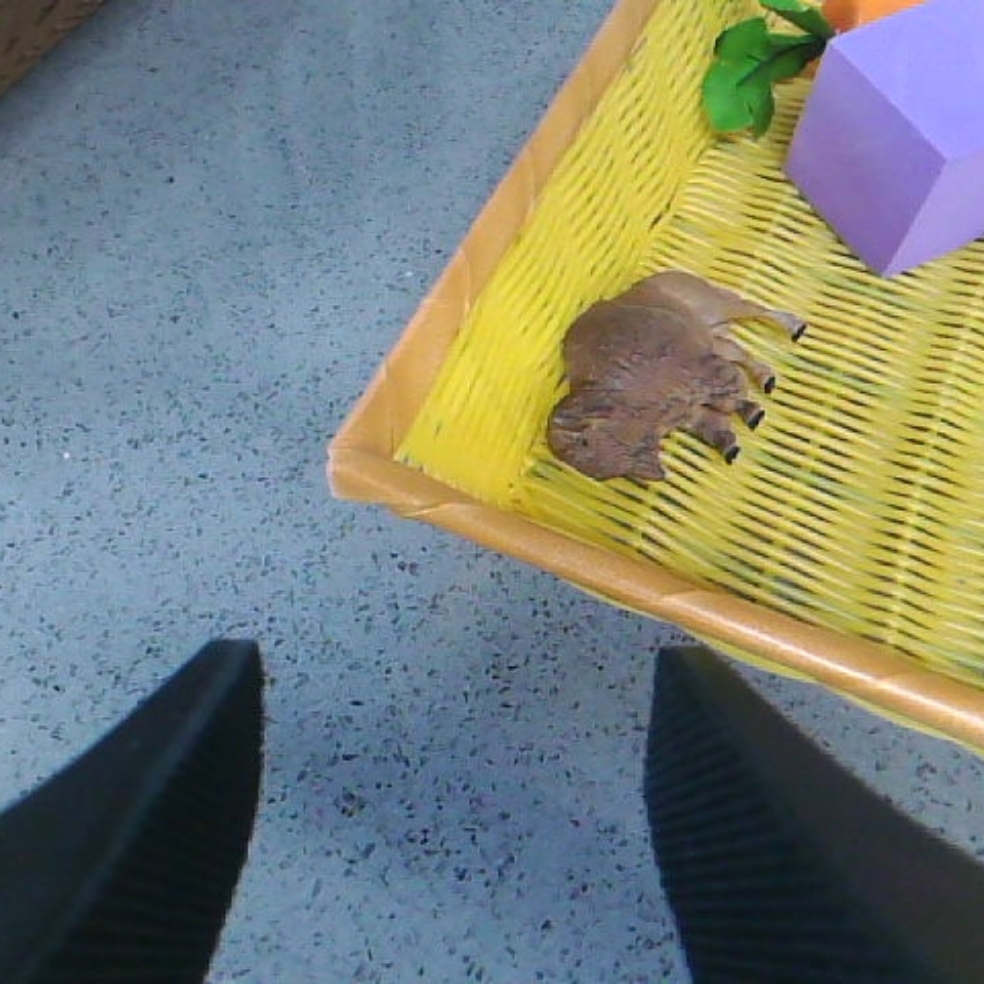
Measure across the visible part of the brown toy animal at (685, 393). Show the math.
True size ≈ 6.2 cm
Endpoints: (561, 344), (759, 423)
Size in the image = √((759 - 561)² + (423 - 344)²) = 213 px
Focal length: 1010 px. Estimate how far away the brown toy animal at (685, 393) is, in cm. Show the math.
Depth = focal length × true size / size in the image = 1010 × 6.2 / 213 = 29.4 cm
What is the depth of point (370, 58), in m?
0.417
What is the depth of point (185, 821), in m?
0.088
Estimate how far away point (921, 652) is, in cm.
26.9
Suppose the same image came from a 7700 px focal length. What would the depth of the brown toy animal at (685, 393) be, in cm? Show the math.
Depth = focal length × true size / size in the image = 7700 × 6.2 / 213 = 224.1 cm
